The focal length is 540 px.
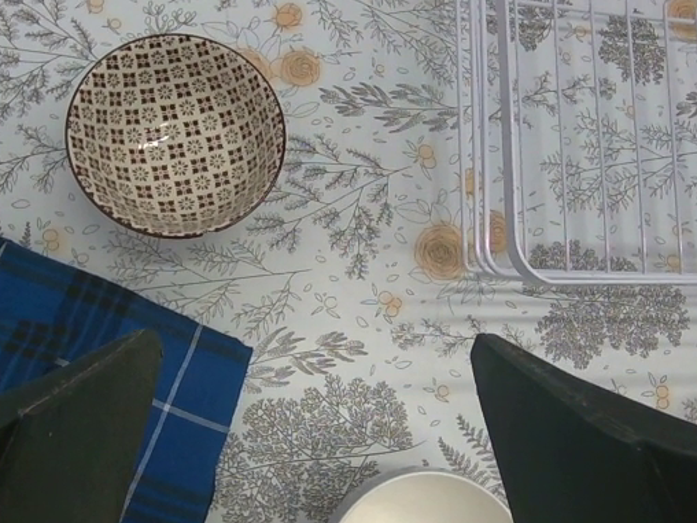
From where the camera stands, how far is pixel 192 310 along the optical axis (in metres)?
0.33

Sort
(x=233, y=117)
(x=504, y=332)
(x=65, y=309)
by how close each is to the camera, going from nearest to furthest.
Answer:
(x=65, y=309) → (x=233, y=117) → (x=504, y=332)

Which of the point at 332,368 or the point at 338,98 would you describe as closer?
the point at 332,368

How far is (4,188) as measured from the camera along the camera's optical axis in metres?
0.32

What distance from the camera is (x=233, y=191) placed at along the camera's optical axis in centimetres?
33.3

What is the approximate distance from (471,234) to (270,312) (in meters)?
0.15

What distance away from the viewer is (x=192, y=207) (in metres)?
0.33

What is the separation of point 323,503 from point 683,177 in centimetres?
35.7

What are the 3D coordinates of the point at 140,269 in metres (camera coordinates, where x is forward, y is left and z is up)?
(0.332, 0.131, -0.005)

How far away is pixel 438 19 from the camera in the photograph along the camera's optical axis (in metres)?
0.40

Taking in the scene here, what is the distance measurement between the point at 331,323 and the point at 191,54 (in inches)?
7.18

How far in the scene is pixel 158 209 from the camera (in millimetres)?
323

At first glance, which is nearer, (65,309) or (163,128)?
(65,309)

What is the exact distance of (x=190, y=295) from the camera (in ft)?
1.10

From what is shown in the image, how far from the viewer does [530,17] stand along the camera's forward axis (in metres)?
0.42

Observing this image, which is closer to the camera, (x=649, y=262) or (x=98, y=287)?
(x=98, y=287)

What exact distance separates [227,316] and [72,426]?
0.24 metres

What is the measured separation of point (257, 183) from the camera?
12.35 inches

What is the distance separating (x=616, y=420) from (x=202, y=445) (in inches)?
9.94

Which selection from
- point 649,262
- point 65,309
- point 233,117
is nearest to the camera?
point 65,309

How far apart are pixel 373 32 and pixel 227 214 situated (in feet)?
0.60

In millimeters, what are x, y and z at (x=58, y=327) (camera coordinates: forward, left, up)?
(298, 166, -38)

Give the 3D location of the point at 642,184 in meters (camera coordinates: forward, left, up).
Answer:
(0.412, -0.219, 0.057)
